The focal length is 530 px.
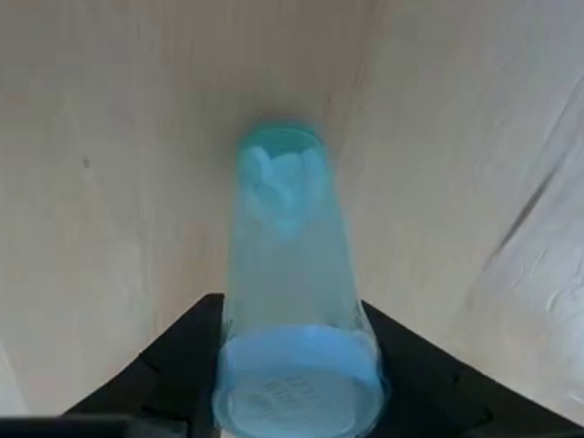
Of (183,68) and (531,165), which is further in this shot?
(531,165)

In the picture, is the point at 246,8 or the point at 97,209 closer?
the point at 246,8

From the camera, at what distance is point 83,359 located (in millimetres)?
167

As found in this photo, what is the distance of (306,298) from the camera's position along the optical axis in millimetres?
81

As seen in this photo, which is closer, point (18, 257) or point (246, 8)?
point (246, 8)

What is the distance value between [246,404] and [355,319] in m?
0.021

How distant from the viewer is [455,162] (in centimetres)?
12.6

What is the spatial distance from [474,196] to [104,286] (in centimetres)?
10.2

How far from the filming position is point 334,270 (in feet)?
0.290

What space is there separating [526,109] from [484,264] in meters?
0.048

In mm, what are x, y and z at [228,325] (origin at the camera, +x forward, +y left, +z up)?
(81, 10, -17)

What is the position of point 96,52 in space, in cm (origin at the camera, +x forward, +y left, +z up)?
(10.0, 3.9, 3.3)

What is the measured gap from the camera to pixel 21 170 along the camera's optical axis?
0.116 m

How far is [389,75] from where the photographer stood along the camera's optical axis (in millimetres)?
109

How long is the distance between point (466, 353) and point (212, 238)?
9.8 cm

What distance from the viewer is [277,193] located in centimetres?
10.1

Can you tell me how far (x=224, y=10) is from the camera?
0.097m
